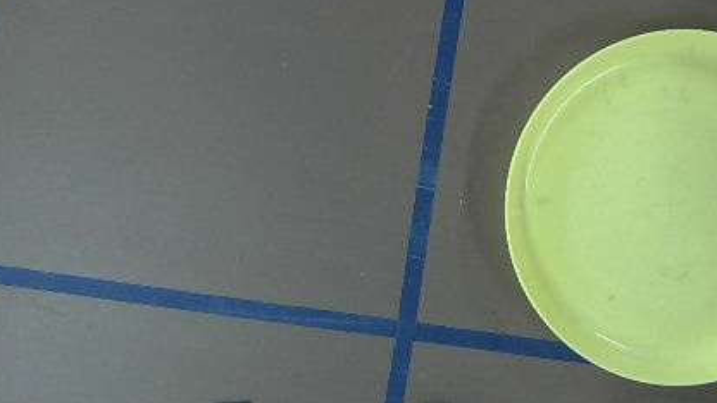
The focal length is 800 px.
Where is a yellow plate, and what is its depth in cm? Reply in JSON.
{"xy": [681, 205], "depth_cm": 42.5}
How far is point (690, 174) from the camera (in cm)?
42.5
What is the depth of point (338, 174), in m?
0.419
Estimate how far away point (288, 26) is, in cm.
41.5
